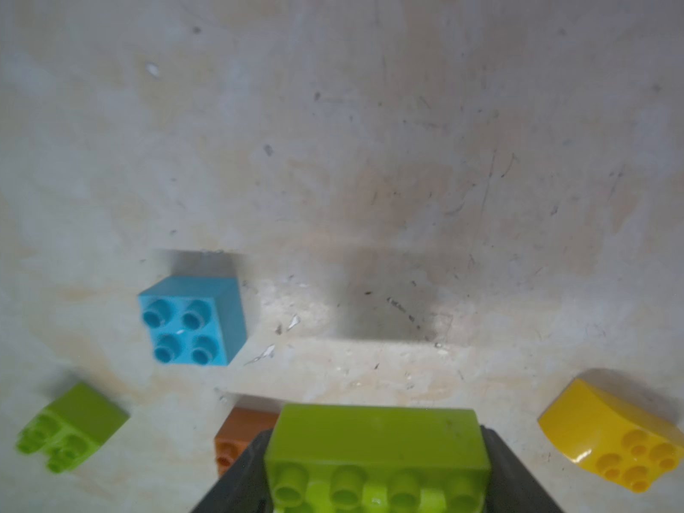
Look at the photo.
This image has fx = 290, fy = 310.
<question>If the yellow brick near x=613, y=439 rolls and bumps the long green brick near x=348, y=458, does the long green brick near x=348, y=458 get pushed left or right as the camera sees it?
[A] right [B] left</question>
<answer>B</answer>
<question>Rotate this picture by 180°. Which side is the blue brick near x=192, y=308 on relative to the long green brick near x=348, y=458, right or left?
[A] right [B] left</question>
<answer>A</answer>
<question>Sliding a ruler held flat across the picture from its top edge downward, which of the long green brick near x=348, y=458 or the blue brick near x=192, y=308 does the ruler reach first?
[A] the long green brick [B] the blue brick</question>
<answer>B</answer>
<question>In an unmirrored copy of the camera image, which side of the blue brick near x=192, y=308 would the yellow brick near x=613, y=439 appear on: left or right?
[A] left [B] right</question>
<answer>B</answer>
<question>If the image is read out row by row starting from the top, is the blue brick near x=192, y=308 reached after the yellow brick near x=613, y=439?
[A] no [B] yes</question>
<answer>A</answer>
